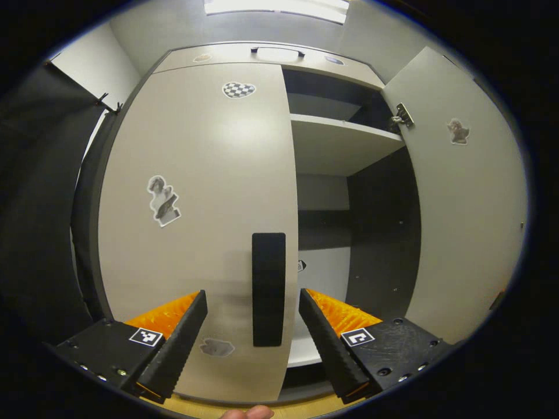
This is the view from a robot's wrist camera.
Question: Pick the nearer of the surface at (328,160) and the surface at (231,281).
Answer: The surface at (231,281)

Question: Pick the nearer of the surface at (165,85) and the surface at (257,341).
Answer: The surface at (257,341)

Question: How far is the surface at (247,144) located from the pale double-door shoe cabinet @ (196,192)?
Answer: 8.2 centimetres

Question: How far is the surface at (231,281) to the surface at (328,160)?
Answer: 34.9 centimetres

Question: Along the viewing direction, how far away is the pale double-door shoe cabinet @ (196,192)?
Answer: 17.6 centimetres

